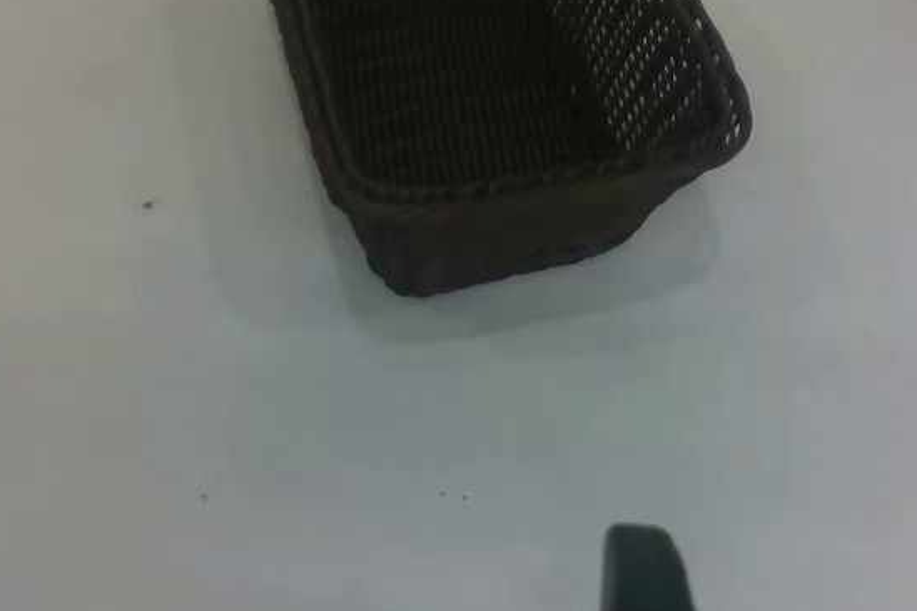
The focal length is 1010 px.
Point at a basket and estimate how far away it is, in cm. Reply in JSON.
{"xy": [508, 94], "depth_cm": 58.6}
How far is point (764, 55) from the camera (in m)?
0.62
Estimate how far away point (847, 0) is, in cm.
64.6
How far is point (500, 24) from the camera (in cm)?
61.5
